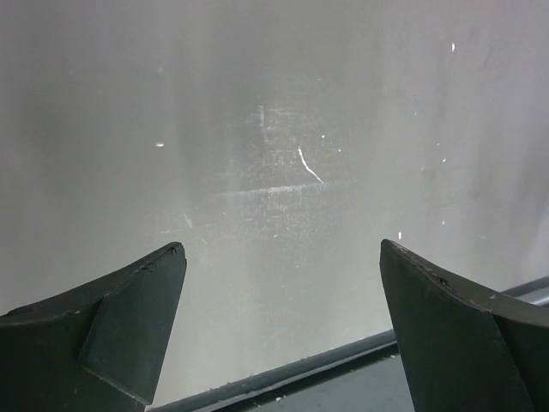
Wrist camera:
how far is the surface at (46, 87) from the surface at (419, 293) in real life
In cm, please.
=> Looks like 22.8 centimeters.
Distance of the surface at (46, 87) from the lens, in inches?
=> 7.8 inches, roughly.
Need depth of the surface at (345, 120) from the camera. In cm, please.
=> Somewhere near 28.4 centimeters.
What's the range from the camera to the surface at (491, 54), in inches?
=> Looks like 13.0 inches.
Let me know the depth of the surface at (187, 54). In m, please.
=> 0.223 meters from the camera.
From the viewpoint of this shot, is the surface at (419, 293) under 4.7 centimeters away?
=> No
